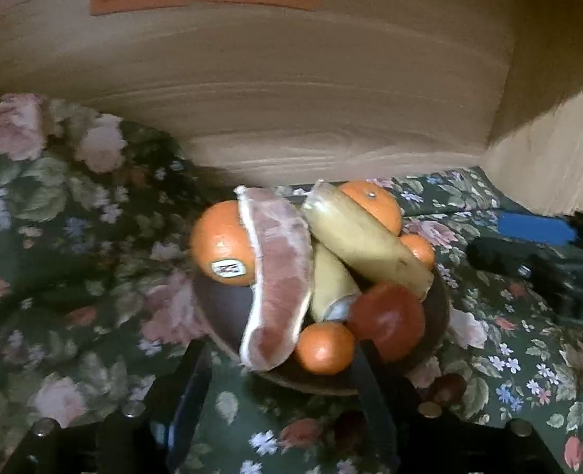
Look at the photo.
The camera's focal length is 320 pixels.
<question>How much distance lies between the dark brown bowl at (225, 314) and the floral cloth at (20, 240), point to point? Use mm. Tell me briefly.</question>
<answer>146 mm or so.</answer>
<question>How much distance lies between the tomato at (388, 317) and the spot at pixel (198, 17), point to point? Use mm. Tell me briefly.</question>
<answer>272 mm or so.</answer>
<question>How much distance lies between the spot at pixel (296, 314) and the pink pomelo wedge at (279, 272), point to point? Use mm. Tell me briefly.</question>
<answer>26 mm or so.</answer>
